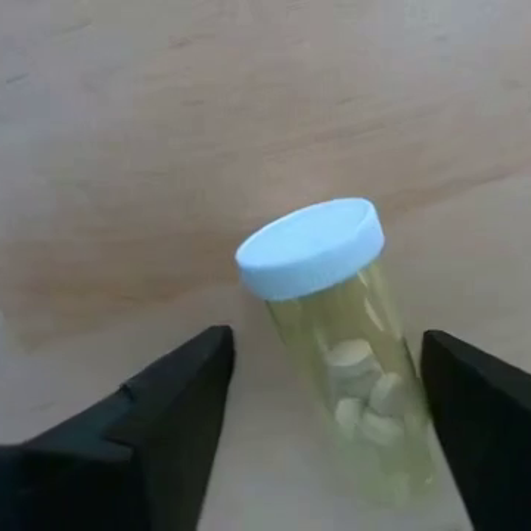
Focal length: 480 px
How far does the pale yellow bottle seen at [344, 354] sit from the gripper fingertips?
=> Estimated at 0.016 meters.
